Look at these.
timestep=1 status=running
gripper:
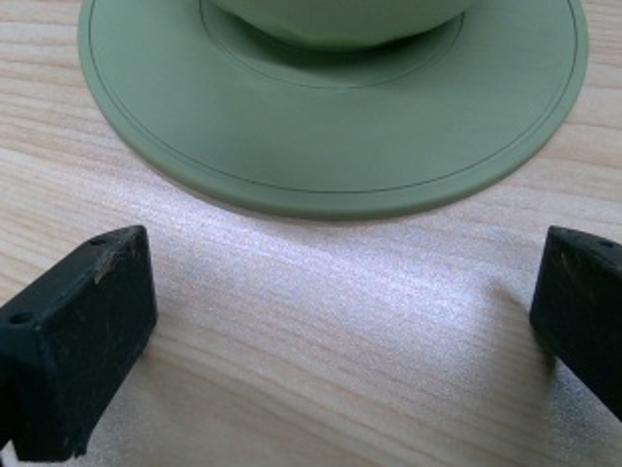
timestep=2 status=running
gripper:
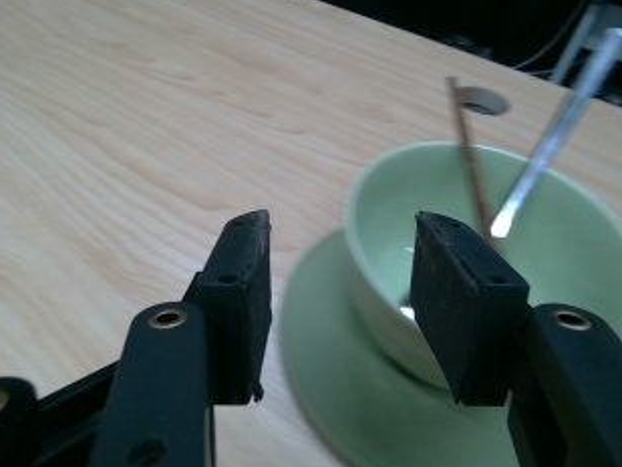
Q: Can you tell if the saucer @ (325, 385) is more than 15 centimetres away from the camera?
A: yes
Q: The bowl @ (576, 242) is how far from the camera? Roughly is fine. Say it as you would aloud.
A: twenty centimetres
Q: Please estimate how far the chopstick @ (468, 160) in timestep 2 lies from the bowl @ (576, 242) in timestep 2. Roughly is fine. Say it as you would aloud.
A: six centimetres
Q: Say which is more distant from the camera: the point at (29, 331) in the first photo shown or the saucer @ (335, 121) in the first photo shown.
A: the saucer @ (335, 121) in the first photo shown
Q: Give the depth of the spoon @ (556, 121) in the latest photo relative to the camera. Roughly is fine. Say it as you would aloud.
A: twenty-one centimetres
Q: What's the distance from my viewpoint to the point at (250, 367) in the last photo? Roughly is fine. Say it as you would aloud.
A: eight centimetres
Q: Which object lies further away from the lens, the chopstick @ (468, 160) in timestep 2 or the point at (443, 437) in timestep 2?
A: the chopstick @ (468, 160) in timestep 2
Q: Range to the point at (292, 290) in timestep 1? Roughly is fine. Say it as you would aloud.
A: ten centimetres
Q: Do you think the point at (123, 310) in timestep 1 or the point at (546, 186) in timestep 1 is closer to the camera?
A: the point at (123, 310) in timestep 1
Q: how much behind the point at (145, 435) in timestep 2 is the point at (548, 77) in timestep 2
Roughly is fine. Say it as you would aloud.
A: one hundred sixty-four centimetres
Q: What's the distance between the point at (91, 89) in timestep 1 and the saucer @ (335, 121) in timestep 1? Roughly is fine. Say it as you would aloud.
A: seven centimetres
